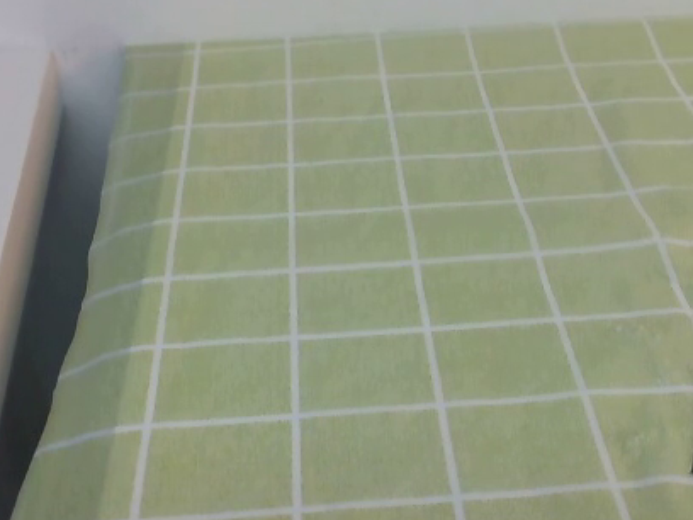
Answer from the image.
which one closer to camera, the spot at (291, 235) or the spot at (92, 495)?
The spot at (92, 495)

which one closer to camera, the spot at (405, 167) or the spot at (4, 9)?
The spot at (405, 167)

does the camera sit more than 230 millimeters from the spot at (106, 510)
Yep

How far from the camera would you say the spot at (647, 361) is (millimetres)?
Approx. 356 millimeters

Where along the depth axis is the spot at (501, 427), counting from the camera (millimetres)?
Approx. 333 millimeters

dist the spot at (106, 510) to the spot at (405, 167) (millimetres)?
Approx. 218 millimeters

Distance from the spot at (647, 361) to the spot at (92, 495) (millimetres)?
Approx. 192 millimeters

